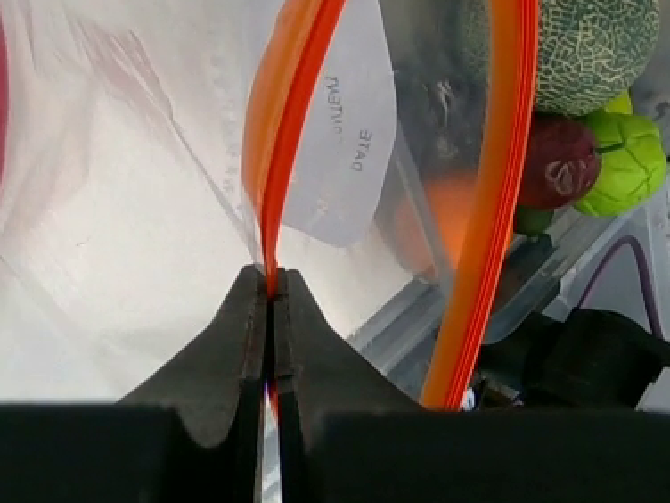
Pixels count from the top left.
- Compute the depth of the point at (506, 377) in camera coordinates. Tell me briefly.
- The depth is 0.542 m.
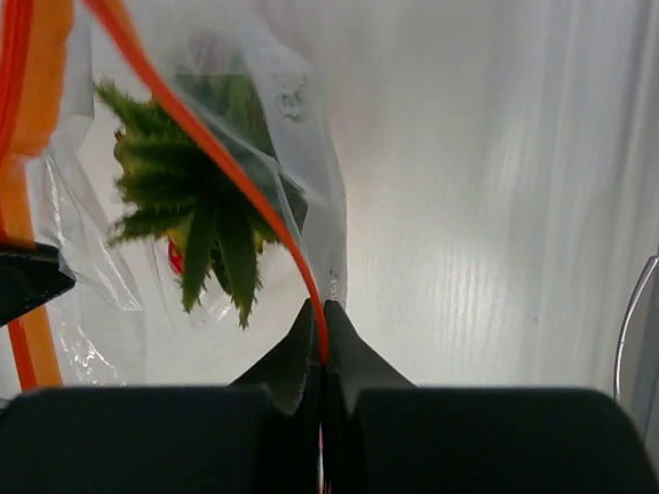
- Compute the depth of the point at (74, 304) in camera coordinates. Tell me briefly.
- The depth is 0.396 m.
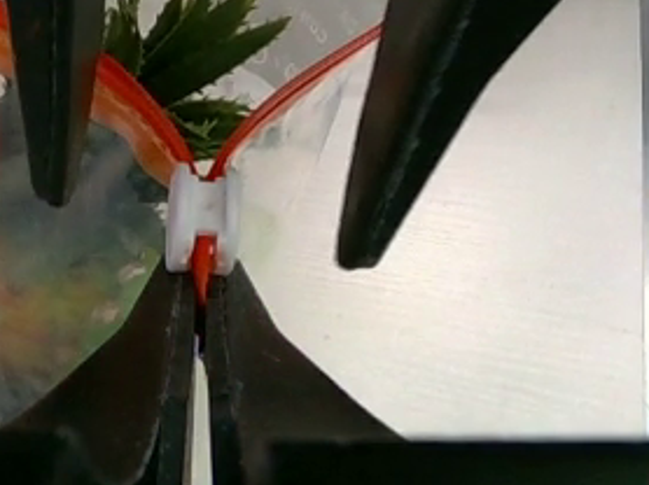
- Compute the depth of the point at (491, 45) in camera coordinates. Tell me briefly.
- The depth is 0.111 m.
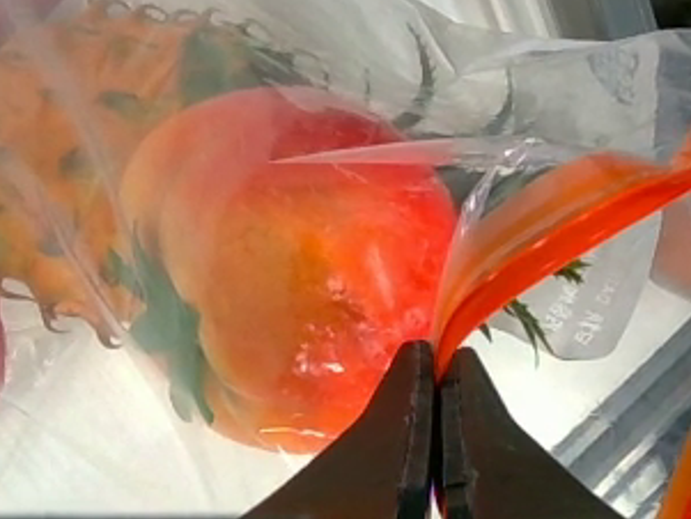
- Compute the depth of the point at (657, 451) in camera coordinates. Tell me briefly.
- The depth is 0.526 m.
